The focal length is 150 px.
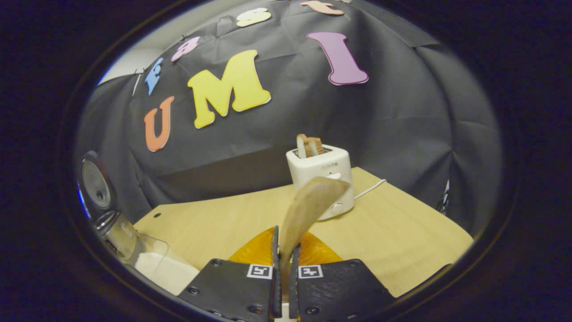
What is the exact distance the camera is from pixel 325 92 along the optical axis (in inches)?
16.04

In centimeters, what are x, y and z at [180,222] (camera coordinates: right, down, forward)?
(-40.1, 21.1, 43.4)

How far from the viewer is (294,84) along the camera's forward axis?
0.41m

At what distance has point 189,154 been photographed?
56.8 cm

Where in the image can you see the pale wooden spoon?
(313, 201)

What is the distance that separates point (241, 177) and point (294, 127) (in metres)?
0.31

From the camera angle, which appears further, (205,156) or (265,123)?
(205,156)

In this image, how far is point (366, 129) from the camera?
17.67 inches

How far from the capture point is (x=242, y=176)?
1.915 feet

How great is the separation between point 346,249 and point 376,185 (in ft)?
0.87

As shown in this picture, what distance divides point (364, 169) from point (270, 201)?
1.278ft

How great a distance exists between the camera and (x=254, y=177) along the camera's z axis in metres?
0.58

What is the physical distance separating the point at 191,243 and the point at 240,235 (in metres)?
0.16

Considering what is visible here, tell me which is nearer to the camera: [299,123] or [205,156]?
[299,123]

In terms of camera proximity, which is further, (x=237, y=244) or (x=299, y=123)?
(x=299, y=123)

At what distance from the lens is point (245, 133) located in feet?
1.67

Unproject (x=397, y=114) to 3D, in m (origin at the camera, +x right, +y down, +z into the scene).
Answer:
(0.419, -0.249, 0.379)

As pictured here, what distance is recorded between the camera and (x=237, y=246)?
0.29m
